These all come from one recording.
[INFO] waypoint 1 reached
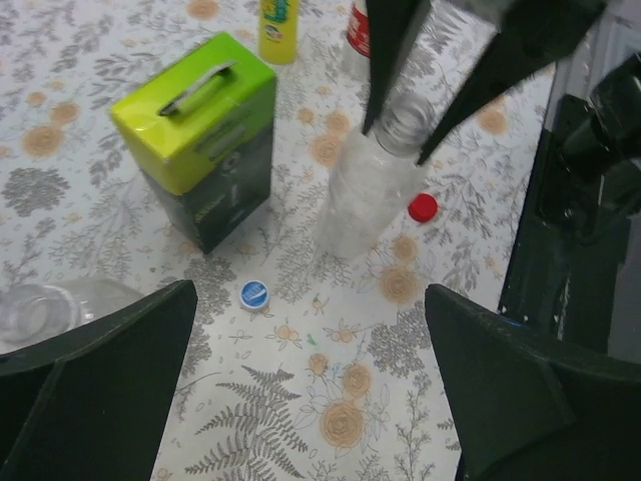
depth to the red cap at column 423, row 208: 434mm
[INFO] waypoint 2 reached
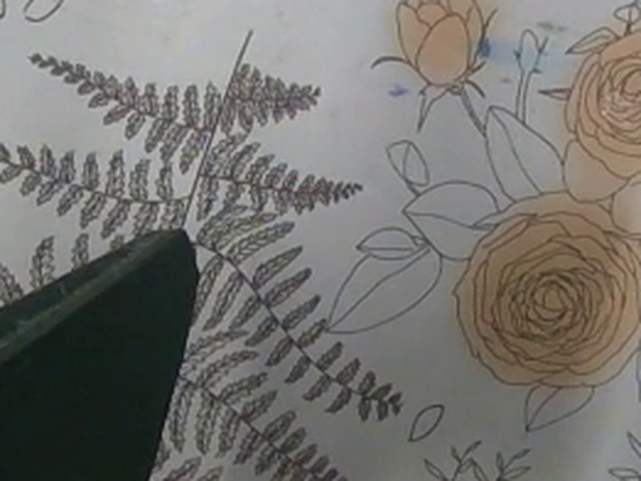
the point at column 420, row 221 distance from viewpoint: 184mm
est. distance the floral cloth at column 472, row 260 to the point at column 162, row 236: 64mm
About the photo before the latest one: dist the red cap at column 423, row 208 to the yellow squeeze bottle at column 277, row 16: 267mm
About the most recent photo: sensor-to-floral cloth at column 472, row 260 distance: 186mm
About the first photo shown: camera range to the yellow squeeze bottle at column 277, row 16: 432mm
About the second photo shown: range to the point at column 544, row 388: 194mm
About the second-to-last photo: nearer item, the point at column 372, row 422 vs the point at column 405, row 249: The point at column 372, row 422
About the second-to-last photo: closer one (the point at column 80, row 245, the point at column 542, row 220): The point at column 80, row 245
